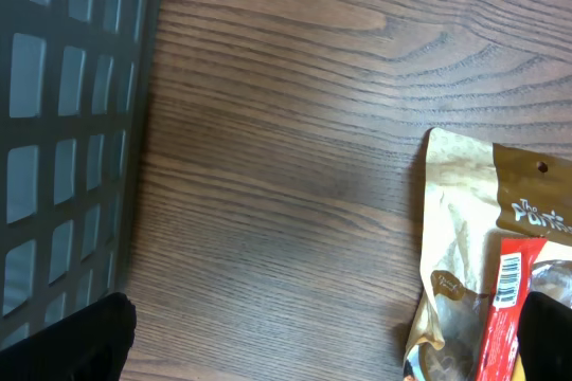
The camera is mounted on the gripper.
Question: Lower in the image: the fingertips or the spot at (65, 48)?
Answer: the fingertips

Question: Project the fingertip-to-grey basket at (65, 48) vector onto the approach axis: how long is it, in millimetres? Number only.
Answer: 68

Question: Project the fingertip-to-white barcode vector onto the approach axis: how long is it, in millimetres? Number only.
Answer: 88

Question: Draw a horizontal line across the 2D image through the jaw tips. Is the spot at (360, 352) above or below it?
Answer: below

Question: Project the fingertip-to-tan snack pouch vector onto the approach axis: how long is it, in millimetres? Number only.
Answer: 123

